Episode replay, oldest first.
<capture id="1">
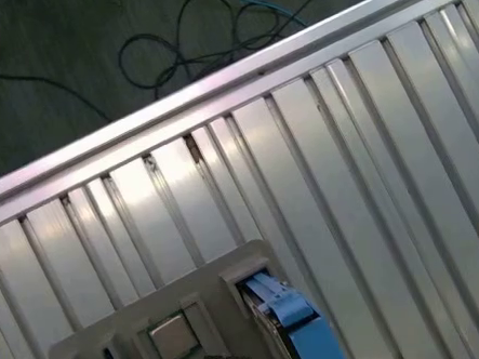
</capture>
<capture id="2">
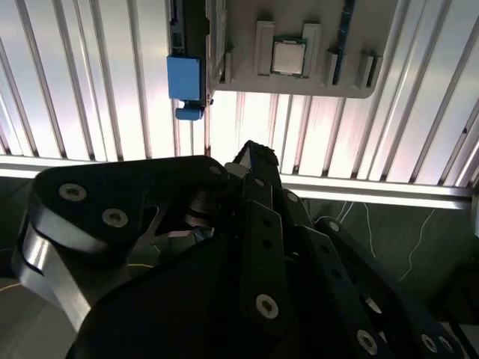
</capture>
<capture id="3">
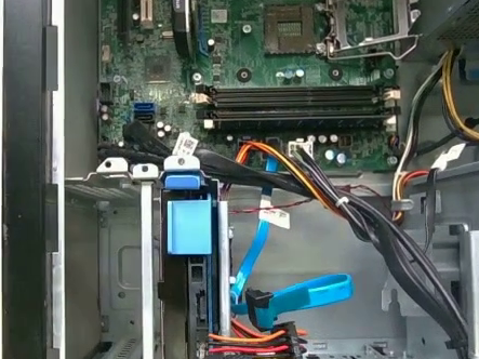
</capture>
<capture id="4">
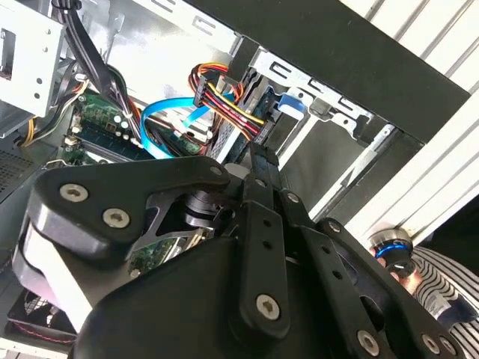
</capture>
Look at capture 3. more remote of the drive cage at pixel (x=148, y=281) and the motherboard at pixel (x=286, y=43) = the motherboard
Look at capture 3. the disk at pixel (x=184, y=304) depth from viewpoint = 21 cm
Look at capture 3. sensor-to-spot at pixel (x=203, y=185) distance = 21 cm
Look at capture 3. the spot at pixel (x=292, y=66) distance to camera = 37 cm
